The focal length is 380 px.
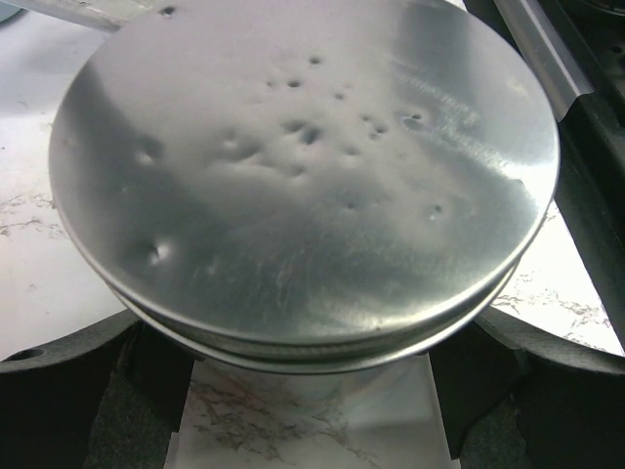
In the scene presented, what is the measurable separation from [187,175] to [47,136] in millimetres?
182

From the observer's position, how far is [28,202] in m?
0.17

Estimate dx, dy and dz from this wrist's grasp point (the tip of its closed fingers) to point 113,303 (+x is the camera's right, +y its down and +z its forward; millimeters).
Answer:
(-79, 8, 2)

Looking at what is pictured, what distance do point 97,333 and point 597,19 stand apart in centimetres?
31.0

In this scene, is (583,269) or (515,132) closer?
(515,132)

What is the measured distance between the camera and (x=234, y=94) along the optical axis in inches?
2.65

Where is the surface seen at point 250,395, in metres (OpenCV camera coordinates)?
(-0.024, 0.056, 0.135)

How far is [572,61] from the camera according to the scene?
223 mm

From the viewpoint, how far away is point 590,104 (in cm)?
20.6

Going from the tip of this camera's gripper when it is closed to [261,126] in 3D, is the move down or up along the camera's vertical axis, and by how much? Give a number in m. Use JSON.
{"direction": "up", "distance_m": 0.037}

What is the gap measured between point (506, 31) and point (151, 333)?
0.967 feet

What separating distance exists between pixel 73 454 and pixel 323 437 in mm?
81

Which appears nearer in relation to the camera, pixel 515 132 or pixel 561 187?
pixel 515 132

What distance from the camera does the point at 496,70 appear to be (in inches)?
2.70

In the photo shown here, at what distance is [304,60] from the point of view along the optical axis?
7.1 cm

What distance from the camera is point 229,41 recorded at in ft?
0.24

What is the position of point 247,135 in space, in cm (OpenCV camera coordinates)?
(-1.2, -1.7, 6.4)

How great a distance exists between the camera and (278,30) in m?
0.07

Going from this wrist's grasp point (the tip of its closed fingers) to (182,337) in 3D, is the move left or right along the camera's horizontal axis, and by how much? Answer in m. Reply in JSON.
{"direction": "left", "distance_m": 0.019}

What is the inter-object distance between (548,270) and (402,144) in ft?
0.43

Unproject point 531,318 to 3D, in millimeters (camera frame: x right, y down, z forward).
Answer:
(84, 32, 150)

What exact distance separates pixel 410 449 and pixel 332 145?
0.11m

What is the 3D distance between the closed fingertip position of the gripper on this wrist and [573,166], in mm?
161

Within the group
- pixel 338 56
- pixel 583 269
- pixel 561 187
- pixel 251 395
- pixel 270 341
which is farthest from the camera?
pixel 561 187

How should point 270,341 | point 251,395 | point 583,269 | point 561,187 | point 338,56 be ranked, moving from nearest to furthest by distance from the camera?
point 270,341, point 338,56, point 251,395, point 583,269, point 561,187

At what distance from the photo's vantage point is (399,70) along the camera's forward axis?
0.07m
